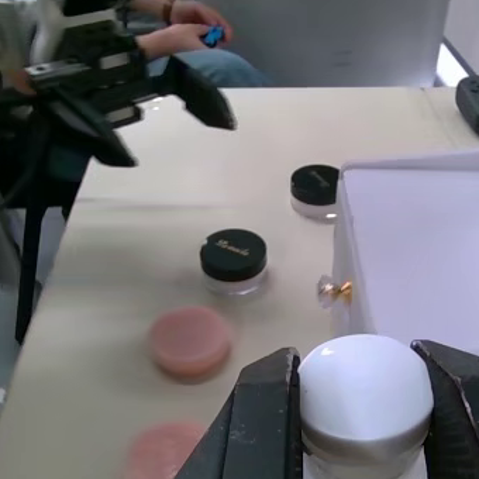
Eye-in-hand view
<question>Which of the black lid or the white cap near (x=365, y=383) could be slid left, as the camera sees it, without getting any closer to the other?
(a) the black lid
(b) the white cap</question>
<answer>a</answer>
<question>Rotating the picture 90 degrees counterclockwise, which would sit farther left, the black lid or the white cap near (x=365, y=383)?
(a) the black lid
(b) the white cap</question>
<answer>a</answer>
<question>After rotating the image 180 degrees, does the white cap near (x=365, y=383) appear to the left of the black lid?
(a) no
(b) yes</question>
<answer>b</answer>
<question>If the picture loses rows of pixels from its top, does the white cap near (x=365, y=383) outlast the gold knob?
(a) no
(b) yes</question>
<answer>b</answer>
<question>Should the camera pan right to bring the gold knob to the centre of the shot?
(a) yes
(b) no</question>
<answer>a</answer>
